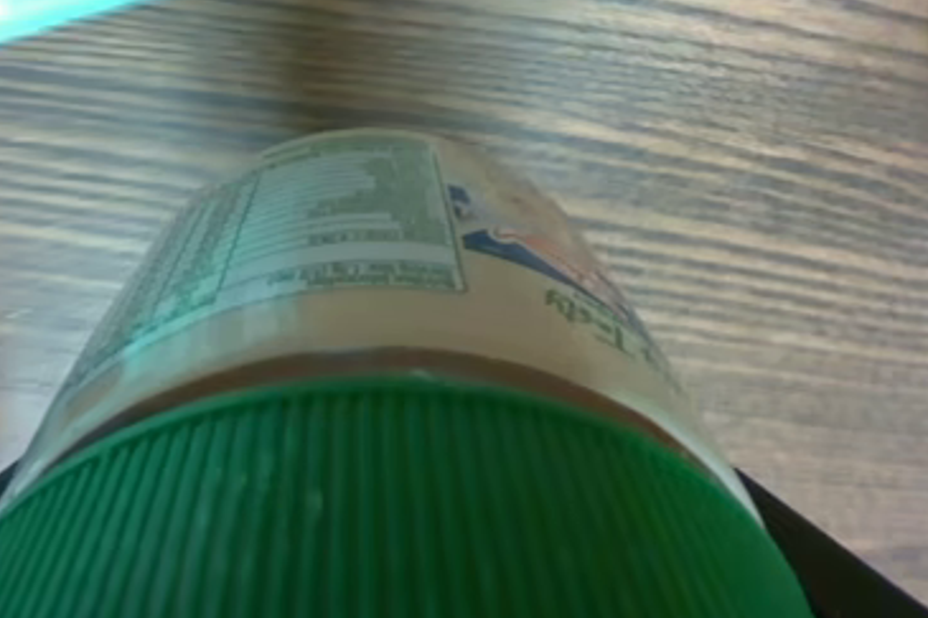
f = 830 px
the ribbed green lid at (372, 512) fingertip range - 0.04 meters
